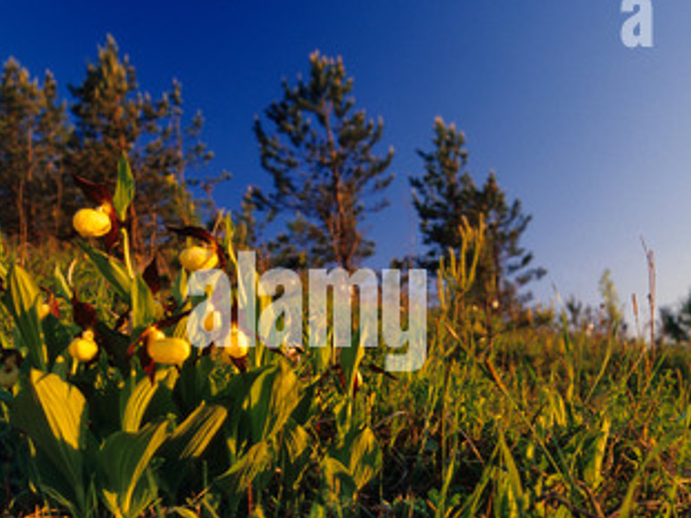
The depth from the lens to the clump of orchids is 52 cm.
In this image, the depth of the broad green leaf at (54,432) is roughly 51 cm.
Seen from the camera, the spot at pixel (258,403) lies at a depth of 57 cm.
